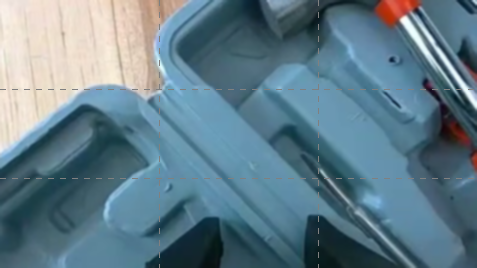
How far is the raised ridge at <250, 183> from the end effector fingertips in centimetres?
Close to 1.6 cm.

